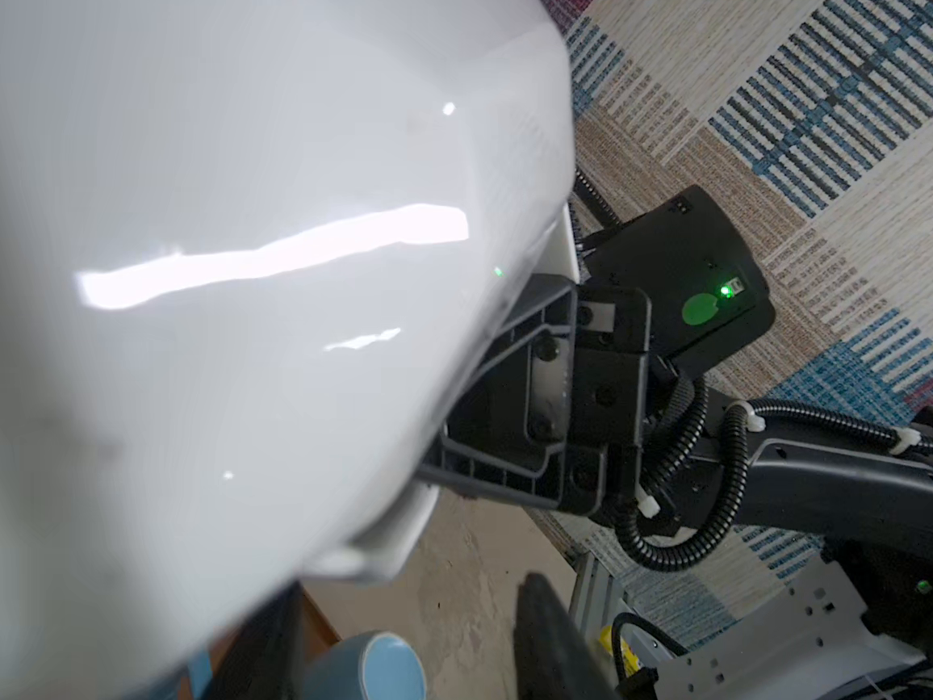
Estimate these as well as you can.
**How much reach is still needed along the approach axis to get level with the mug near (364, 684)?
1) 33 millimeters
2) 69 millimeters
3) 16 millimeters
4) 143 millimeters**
4) 143 millimeters

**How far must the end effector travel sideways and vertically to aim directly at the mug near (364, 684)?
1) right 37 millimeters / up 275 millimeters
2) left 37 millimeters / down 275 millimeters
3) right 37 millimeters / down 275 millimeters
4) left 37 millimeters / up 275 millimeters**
2) left 37 millimeters / down 275 millimeters

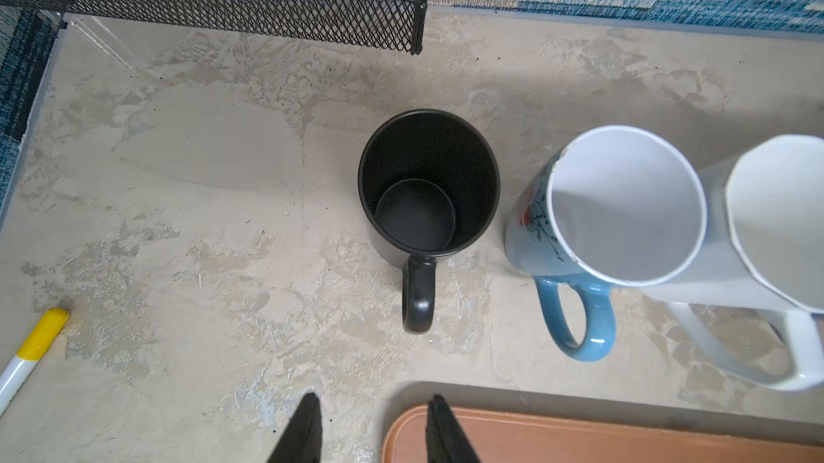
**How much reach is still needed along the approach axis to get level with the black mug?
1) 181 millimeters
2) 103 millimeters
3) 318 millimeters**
1) 181 millimeters

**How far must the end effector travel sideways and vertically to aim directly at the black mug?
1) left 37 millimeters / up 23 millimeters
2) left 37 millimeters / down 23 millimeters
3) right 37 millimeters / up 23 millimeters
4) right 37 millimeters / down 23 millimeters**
3) right 37 millimeters / up 23 millimeters

